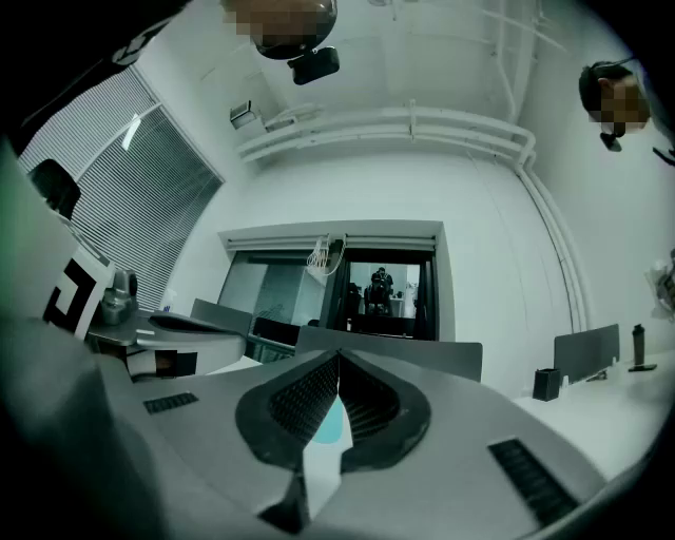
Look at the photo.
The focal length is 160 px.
<question>Pixel x=269, y=174 farther than pixel x=404, y=233 by? Answer in a sentence.</question>
<answer>That's about 2.2 feet.</answer>
<question>Which one is less deep in the scene, pixel x=229, y=172 or pixel x=476, y=349? Answer in a sentence.</question>
<answer>Pixel x=476, y=349 sits closer.</answer>
<question>Along the viewing direction, how far away is pixel x=427, y=212? Tell me briefly.</question>
<answer>Maybe 3.3 feet.</answer>
<question>Tell me how far into the scene pixel x=240, y=149 sits, measured from the camera. Tell me briefly.</question>
<answer>5.0 feet.</answer>
